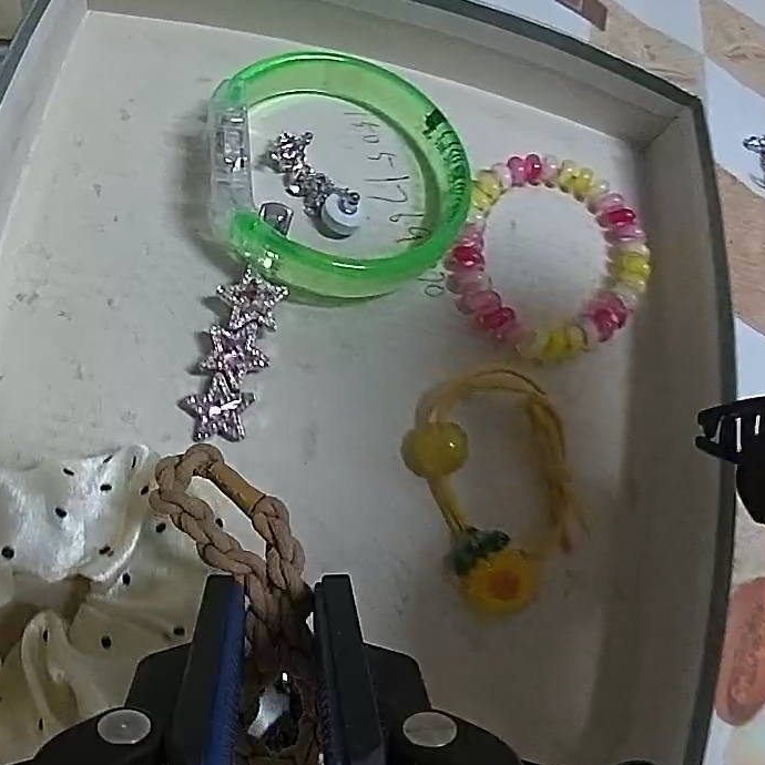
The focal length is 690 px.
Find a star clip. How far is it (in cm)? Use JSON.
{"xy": [233, 355], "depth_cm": 17.4}
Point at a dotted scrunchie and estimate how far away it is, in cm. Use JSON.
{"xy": [8, 607], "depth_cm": 13.5}
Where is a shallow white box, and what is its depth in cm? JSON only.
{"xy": [704, 283], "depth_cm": 17.8}
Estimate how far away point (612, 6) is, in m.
0.234
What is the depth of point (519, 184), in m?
0.198
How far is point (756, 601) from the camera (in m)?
0.193
